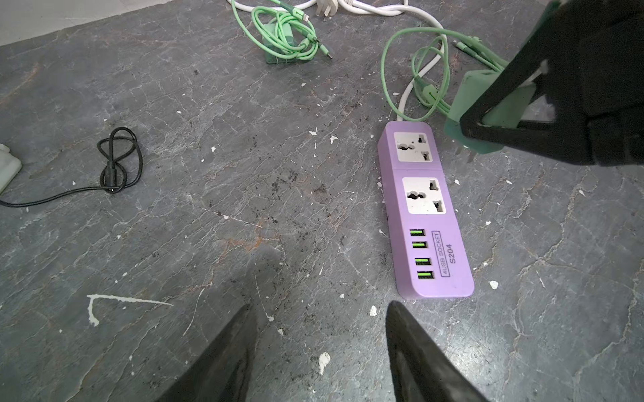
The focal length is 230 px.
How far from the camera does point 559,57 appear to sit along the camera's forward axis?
101 mm

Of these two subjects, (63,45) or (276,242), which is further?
(63,45)

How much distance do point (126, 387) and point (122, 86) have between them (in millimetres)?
300

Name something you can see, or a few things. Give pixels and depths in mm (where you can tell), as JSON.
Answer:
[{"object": "plug", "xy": [479, 85], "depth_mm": 157}, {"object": "black cord", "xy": [118, 160]}]

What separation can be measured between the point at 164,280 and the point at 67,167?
6.37 inches

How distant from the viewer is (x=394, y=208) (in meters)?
0.205

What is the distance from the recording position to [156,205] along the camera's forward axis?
217 mm

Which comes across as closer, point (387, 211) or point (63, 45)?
point (387, 211)

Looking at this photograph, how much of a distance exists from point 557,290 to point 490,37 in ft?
1.177

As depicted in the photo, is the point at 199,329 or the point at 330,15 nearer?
the point at 199,329

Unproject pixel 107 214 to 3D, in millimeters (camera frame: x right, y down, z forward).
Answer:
(-201, 21, 211)

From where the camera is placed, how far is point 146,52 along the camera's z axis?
1.009 feet

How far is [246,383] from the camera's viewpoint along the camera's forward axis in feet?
0.272

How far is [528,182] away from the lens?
24.8 centimetres

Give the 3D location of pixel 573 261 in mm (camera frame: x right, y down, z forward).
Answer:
(238, 63, 213)

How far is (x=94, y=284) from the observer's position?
185mm

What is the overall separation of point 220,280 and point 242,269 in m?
0.019

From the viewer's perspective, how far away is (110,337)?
0.171 m
